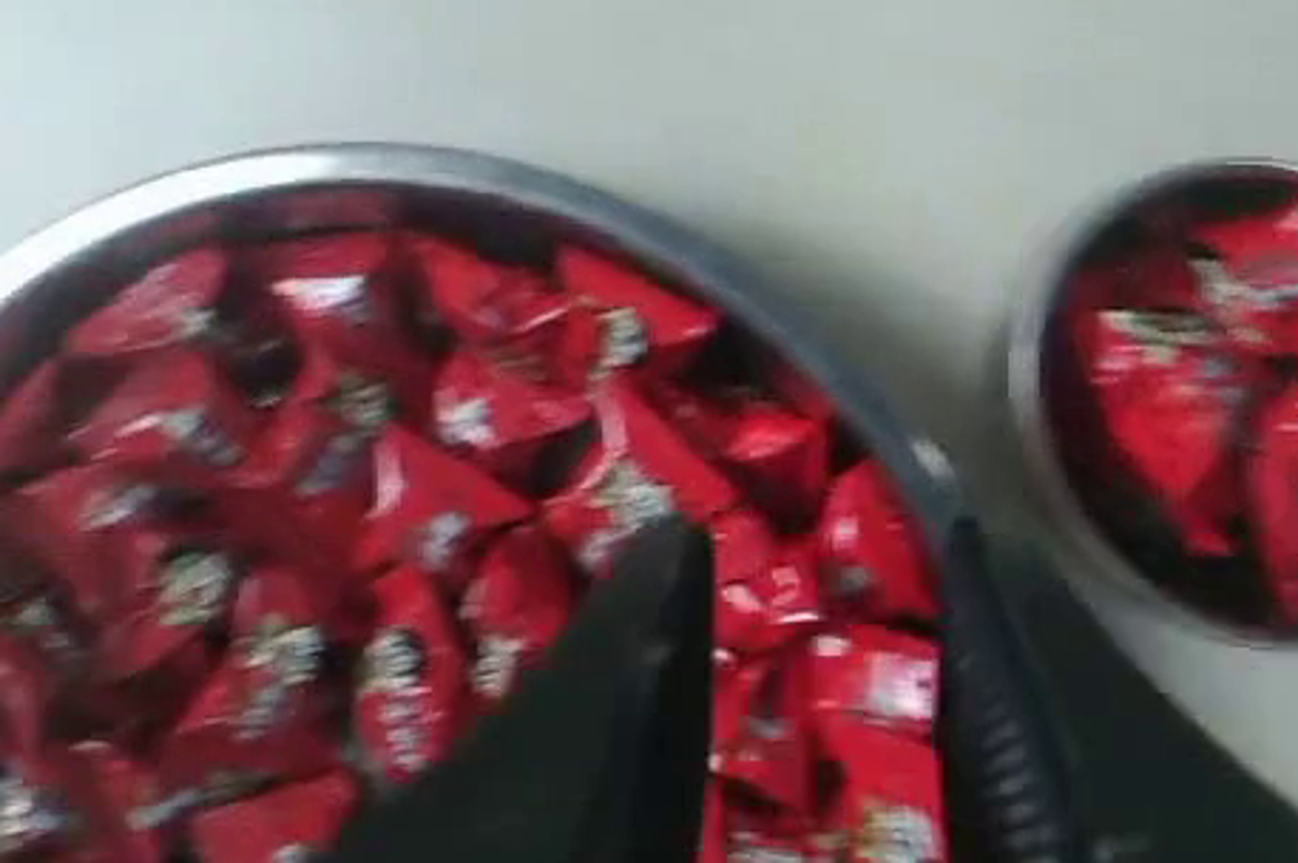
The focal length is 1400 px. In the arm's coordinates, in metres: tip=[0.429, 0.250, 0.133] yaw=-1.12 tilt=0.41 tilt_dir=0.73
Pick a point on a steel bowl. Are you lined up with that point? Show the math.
Steel bowl: pixel (1120, 540)
Where the gripper would land: (903, 465)
Gap right in the image ≈ 0.032 m
Gap up in the image ≈ -0.005 m
Image right, in the arm's axes = (cos(yaw), sin(yaw)) = (cos(-1.12), sin(-1.12)) = (0.436, -0.900)
Image up, in the arm's axes = (-sin(yaw), cos(yaw)) = (0.900, 0.436)
Move = gap right × image right + gap up × image up = 0.032 × (0.436, -0.900) + (-0.005) × (0.900, 0.436) = (0.009, -0.031) m
New position = tip + move = (0.429, 0.250) + (0.009, -0.031) = (0.438, 0.219) m
Distance to move = √(0.009² + (-0.031)²) = 0.032 m
Lined up (within 0.02 m)? 0.032 ≥ 0.02, so no
